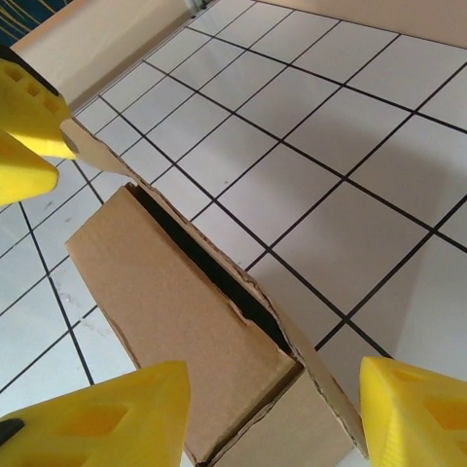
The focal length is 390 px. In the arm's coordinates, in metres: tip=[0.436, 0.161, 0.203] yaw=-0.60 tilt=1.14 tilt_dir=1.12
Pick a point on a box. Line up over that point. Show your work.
Box: pixel (178, 301)
Spot straight below the gripper: below the picture
Error right in the picture ≈ -0.052 m
Error up in the picture ≈ 0.047 m
Picture right, in the arm's axes = (cos(yaw), sin(yaw)) = (cos(-0.60), sin(-0.60)) = (0.825, -0.565)
Picture up, in the arm's axes = (-sin(yaw), cos(yaw)) = (0.565, 0.825)
Move = error right * picture right + error up * picture up = -0.052 * (0.825, -0.565) + 0.047 * (0.565, 0.825) = (-0.016, 0.068) m
Target = tip + move = (0.436, 0.161) + (-0.016, 0.068) = (0.420, 0.229) m
Length of the move = sqrt((-0.016)^2 + 0.068^2) = 0.070 m
Lined up already (within 0.02 m)? 0.070 >= 0.02, so no
